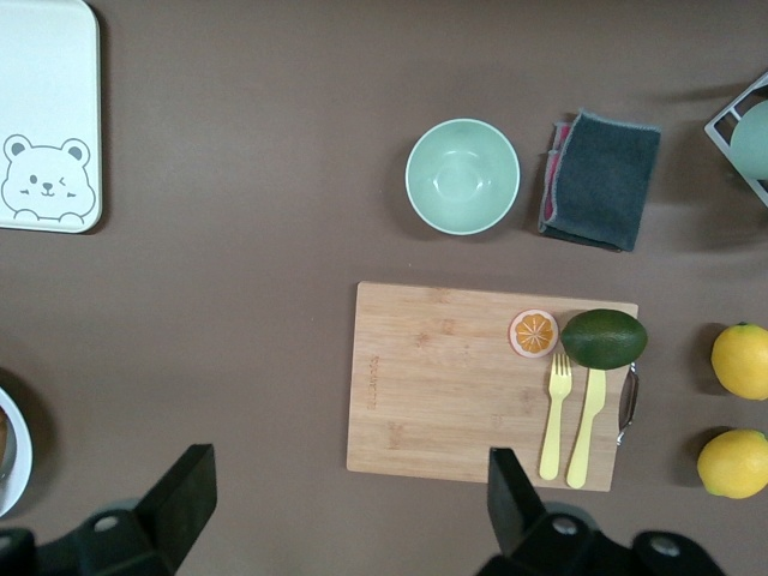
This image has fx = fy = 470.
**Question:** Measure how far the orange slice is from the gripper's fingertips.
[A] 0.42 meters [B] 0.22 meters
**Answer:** A

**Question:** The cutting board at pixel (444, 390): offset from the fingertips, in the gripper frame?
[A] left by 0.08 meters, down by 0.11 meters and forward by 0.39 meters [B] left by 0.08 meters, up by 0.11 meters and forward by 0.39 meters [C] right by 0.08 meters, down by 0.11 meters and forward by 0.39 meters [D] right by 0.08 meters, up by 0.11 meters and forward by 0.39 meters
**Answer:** C

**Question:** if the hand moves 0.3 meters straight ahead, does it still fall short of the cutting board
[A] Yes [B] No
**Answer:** A

